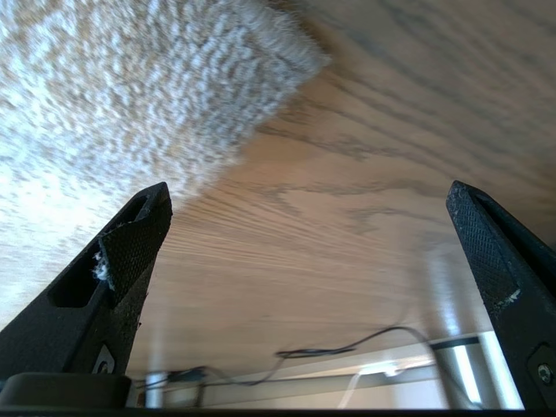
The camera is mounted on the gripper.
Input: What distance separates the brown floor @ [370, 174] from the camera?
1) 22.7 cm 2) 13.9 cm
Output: 1) 22.7 cm
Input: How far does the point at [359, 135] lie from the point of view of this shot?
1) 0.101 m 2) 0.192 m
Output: 2) 0.192 m
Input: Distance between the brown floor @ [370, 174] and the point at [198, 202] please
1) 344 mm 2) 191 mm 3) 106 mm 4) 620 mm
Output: 3) 106 mm
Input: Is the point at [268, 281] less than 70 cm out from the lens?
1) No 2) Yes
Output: 2) Yes
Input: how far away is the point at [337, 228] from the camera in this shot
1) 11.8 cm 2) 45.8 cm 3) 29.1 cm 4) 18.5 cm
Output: 3) 29.1 cm
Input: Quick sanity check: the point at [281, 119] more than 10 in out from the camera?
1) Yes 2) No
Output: 2) No
